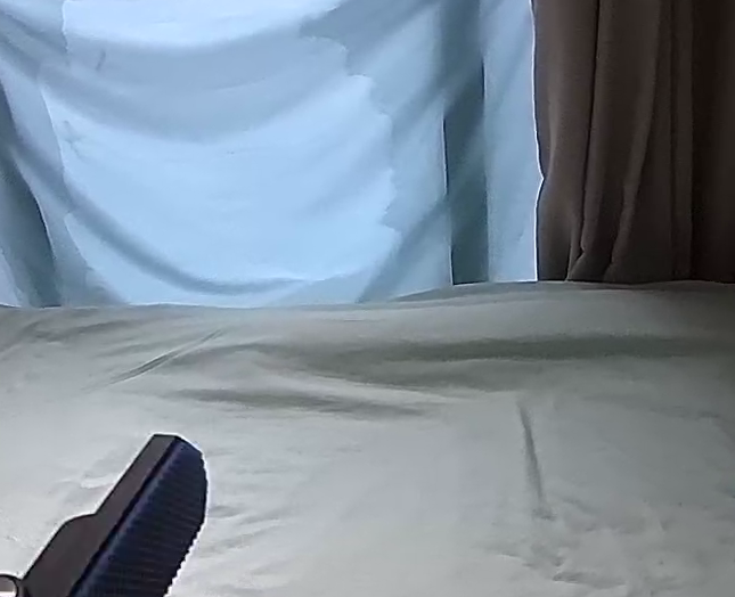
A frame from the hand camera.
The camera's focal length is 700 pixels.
The surface at x=710, y=26 sits 77.4 centimeters from the camera.
The surface at x=455, y=261 sits 118.0 centimeters from the camera.
Along the optical axis, the surface at x=41, y=100 lies beyond the surface at x=133, y=570 by 100.6 centimeters.
The distance from the surface at x=710, y=26 to the surface at x=173, y=49 is 78.9 centimeters.
In this image, the depth of the surface at x=174, y=264 is roughly 121.9 centimeters.
The depth of the surface at x=433, y=95 is 102.6 centimeters.
In this image, the depth of the surface at x=173, y=49 is roughly 102.1 centimeters.
